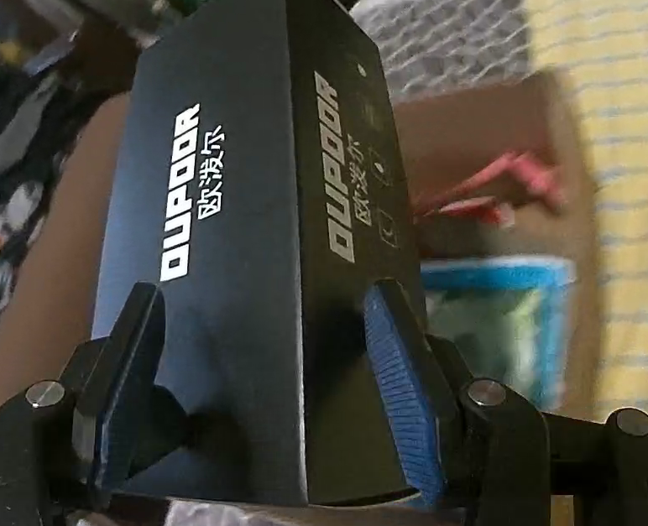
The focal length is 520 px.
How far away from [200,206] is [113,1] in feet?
5.756

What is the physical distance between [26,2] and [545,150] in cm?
117.8

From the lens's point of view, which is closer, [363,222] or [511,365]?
[363,222]

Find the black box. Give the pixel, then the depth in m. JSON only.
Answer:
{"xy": [248, 226], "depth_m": 0.129}

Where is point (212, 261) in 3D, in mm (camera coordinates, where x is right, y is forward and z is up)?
(-28, 132, 0)

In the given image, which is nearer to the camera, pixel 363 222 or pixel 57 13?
pixel 363 222

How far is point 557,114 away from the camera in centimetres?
24.6

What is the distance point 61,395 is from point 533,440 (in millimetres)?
77

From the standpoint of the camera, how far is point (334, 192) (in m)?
0.137

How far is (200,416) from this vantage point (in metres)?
0.118

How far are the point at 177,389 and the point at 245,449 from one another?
0.087 ft

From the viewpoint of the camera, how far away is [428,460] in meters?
0.078

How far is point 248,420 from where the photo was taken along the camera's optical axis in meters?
0.111

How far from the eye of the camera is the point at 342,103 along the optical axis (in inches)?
6.19

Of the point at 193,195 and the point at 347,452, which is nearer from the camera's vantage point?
the point at 347,452

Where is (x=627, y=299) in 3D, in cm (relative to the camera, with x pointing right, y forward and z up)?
(20.7, 31.1, -3.4)

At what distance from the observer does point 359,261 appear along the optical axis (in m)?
0.137

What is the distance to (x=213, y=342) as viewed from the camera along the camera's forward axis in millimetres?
123
